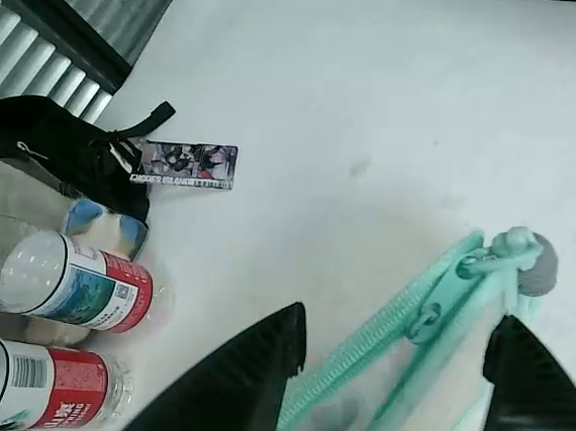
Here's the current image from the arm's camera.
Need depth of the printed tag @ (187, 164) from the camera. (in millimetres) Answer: Close to 486 mm.
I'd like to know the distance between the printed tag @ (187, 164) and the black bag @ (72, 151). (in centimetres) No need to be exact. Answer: Around 11 cm.
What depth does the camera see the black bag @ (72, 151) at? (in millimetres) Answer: I'd estimate 436 mm.
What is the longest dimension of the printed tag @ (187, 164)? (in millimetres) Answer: My estimate is 104 mm.
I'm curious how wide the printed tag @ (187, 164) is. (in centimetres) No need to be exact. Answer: roughly 5 cm
